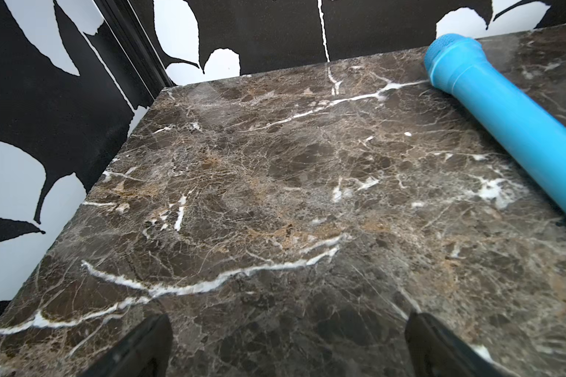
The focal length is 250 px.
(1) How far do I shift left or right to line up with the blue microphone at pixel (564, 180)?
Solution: Measured sideways from the fingers, the position of the blue microphone at pixel (564, 180) is 7.0 in right.
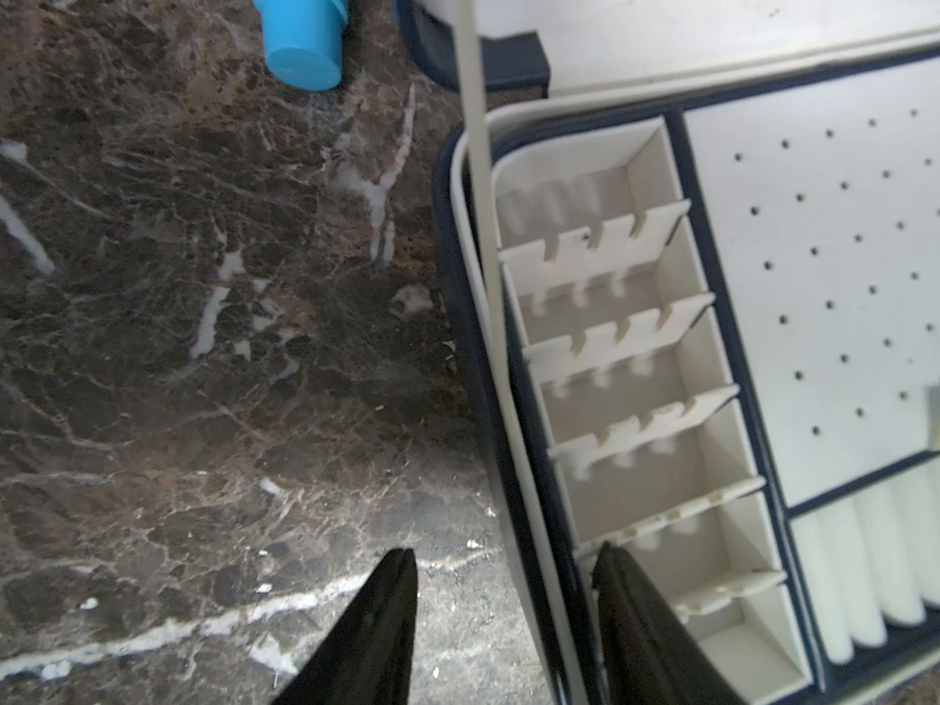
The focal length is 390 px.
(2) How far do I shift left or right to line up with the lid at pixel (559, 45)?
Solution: Measured sideways from the fingers, the position of the lid at pixel (559, 45) is 0.5 in right.
